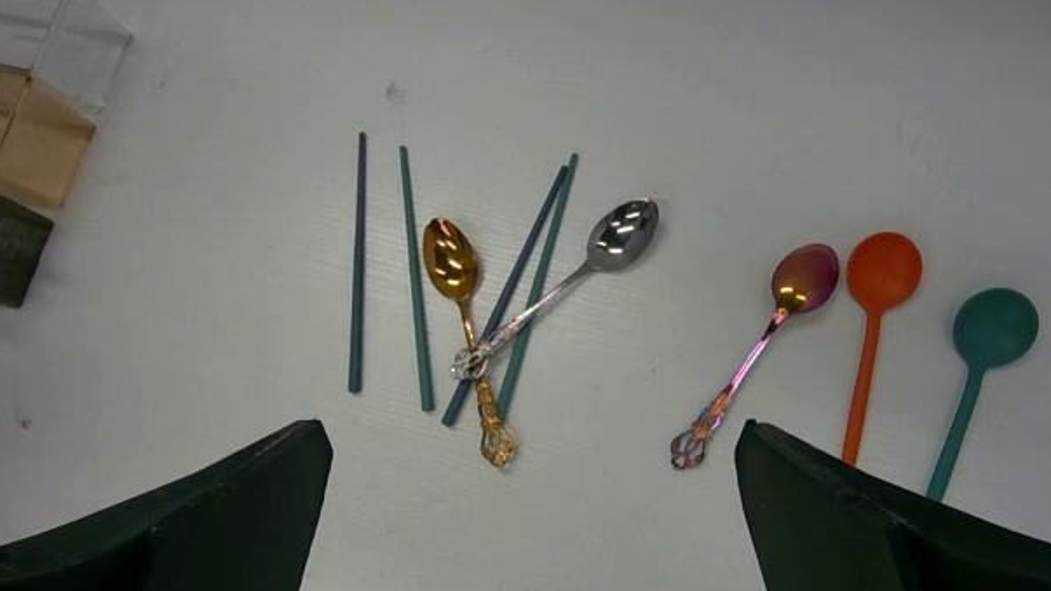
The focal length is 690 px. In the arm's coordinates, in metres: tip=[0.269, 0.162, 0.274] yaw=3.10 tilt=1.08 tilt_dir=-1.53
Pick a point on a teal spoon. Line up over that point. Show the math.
Teal spoon: at (996, 325)
Where the gripper would land: (606, 475)
Error right in the picture: about 0.220 m
Error up in the picture: about 0.079 m
Picture right, in the arm's axes = (cos(yaw), sin(yaw)) = (cos(3.10), sin(3.10)) = (-0.999, 0.042)
Picture up, in the arm's axes = (-sin(yaw), cos(yaw)) = (-0.042, -0.999)
Move = error right * picture right + error up * picture up = 0.220 * (-0.999, 0.042) + 0.079 * (-0.042, -0.999) = (-0.223, -0.070) m
Goal = tip + move = (0.269, 0.162) + (-0.223, -0.070) = (0.046, 0.092) m
Length of the move = sqrt((-0.223)^2 + (-0.070)^2) = 0.234 m
Lined up to begin with (within 0.02 m)? 0.234 >= 0.02, so no
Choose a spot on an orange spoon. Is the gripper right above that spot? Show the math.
Orange spoon: at (884, 265)
Where the gripper would land: (606, 475)
Error right in the picture: about 0.165 m
Error up in the picture: about 0.117 m
Picture right, in the arm's axes = (cos(yaw), sin(yaw)) = (cos(3.10), sin(3.10)) = (-0.999, 0.042)
Picture up, in the arm's axes = (-sin(yaw), cos(yaw)) = (-0.042, -0.999)
Move = error right * picture right + error up * picture up = 0.165 * (-0.999, 0.042) + 0.117 * (-0.042, -0.999) = (-0.170, -0.110) m
Goal = tip + move = (0.269, 0.162) + (-0.170, -0.110) = (0.099, 0.052) m
Length of the move = sqrt((-0.170)^2 + (-0.110)^2) = 0.202 m
Lined up (within 0.02 m)? 0.202 >= 0.02, so no
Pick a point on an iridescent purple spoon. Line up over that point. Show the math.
Iridescent purple spoon: at (806, 278)
Where the gripper would land: (606, 475)
Error right in the picture: about 0.120 m
Error up in the picture: about 0.111 m
Picture right, in the arm's axes = (cos(yaw), sin(yaw)) = (cos(3.10), sin(3.10)) = (-0.999, 0.042)
Picture up, in the arm's axes = (-sin(yaw), cos(yaw)) = (-0.042, -0.999)
Move = error right * picture right + error up * picture up = 0.120 * (-0.999, 0.042) + 0.111 * (-0.042, -0.999) = (-0.125, -0.106) m
Goal = tip + move = (0.269, 0.162) + (-0.125, -0.106) = (0.144, 0.056) m
Length of the move = sqrt((-0.125)^2 + (-0.106)^2) = 0.164 m
Lined up to begin with (within 0.02 m)? 0.164 >= 0.02, so no
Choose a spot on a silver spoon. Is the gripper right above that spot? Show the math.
Silver spoon: at (624, 230)
Where the gripper would land: (606, 475)
Error right in the picture: about 0.017 m
Error up in the picture: about 0.146 m
Picture right, in the arm's axes = (cos(yaw), sin(yaw)) = (cos(3.10), sin(3.10)) = (-0.999, 0.042)
Picture up, in the arm's axes = (-sin(yaw), cos(yaw)) = (-0.042, -0.999)
Move = error right * picture right + error up * picture up = 0.017 * (-0.999, 0.042) + 0.146 * (-0.042, -0.999) = (-0.023, -0.145) m
Goal = tip + move = (0.269, 0.162) + (-0.023, -0.145) = (0.246, 0.017) m
Length of the move = sqrt((-0.023)^2 + (-0.145)^2) = 0.147 m
Lined up (within 0.02 m)? 0.147 >= 0.02, so no
